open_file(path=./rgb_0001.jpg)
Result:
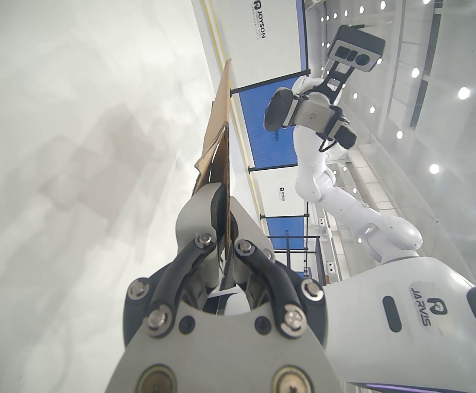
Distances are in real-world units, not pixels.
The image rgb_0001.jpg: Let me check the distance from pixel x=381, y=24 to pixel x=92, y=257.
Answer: ~636.0 cm.
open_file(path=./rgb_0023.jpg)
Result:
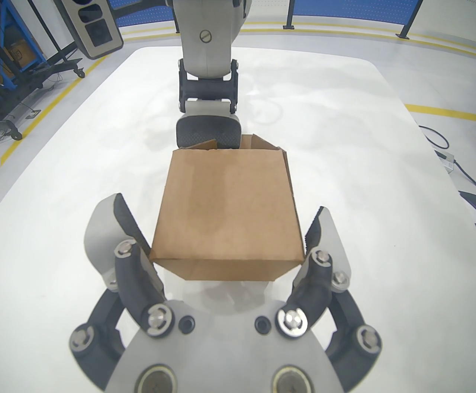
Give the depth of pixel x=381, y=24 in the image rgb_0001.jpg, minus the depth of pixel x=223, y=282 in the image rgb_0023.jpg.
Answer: 335.4 cm.
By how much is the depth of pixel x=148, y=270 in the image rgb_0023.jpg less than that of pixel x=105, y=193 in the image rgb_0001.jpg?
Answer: 12.0 cm.
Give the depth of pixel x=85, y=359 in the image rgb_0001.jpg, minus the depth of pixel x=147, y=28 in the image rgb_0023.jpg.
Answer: -221.3 cm.
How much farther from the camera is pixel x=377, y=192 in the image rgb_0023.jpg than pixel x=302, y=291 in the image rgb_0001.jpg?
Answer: 13.5 cm.
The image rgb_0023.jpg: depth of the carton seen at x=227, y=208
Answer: ~10.4 cm.
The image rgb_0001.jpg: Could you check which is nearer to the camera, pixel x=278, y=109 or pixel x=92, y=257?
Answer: Pixel x=92, y=257.
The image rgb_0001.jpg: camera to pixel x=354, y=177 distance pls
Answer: ~516.7 cm.
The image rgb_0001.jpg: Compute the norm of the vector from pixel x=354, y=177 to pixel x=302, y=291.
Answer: ~635.4 cm.
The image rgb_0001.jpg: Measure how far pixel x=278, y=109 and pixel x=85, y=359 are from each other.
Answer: ~39.3 cm.
